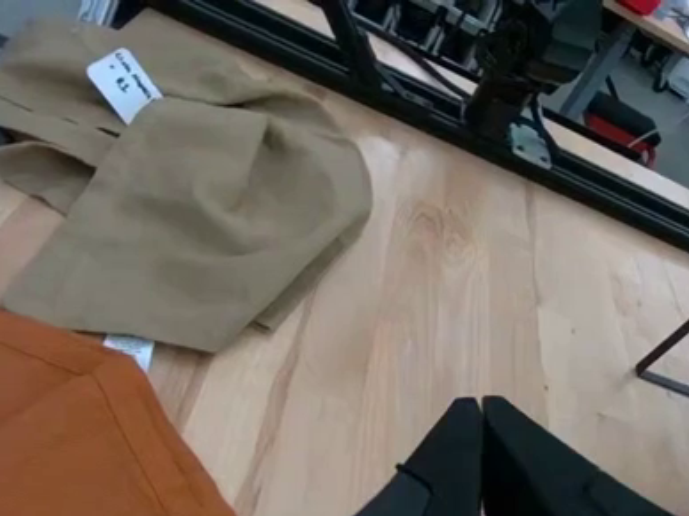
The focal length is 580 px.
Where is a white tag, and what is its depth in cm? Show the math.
Location: (118, 73)
Endpoints: (104, 97), (141, 69)
Size in pixels = sqrt((141 - 104)^2 + (97 - 69)^2) = 46 px
Real size ≈ 3.5 cm
Depth = focal length * real size / size in pixels = 580 * 3.5 / 46 = 44.1 cm
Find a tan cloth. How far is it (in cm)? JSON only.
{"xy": [212, 195], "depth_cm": 38.1}
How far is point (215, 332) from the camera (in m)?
0.335
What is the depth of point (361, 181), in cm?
46.8
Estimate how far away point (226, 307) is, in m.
0.343
